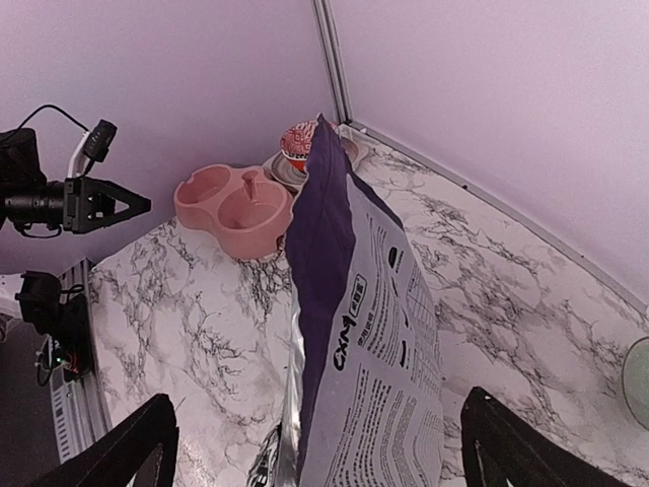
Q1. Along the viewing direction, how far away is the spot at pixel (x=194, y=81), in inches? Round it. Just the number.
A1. 25

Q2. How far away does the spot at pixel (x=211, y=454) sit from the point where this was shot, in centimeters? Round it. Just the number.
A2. 36

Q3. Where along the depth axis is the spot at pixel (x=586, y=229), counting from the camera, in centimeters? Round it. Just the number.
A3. 43

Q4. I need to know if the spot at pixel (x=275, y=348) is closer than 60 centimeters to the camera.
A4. yes

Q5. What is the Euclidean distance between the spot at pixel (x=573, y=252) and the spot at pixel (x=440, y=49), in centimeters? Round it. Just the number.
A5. 40

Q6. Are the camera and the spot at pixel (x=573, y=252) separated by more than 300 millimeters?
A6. yes

